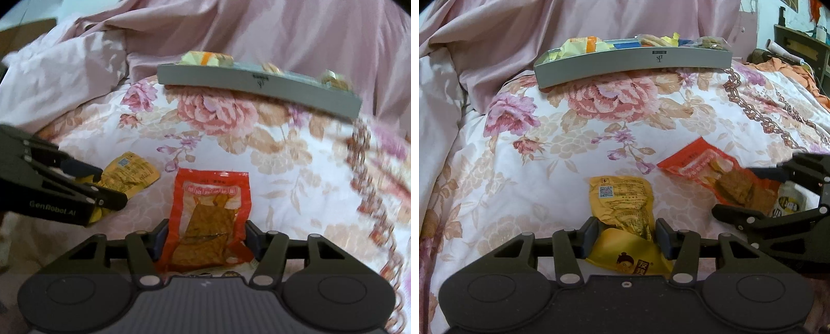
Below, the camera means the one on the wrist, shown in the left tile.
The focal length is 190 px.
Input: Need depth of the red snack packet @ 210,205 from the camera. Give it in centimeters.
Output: ~15.7 cm
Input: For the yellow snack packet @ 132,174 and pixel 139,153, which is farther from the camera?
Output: Pixel 139,153
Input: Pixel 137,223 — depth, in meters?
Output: ~0.159 m
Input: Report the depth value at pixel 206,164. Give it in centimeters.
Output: ~23.7 cm
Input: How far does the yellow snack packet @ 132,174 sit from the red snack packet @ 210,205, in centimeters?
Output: ~10.1 cm
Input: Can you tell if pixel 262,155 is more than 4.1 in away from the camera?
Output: Yes
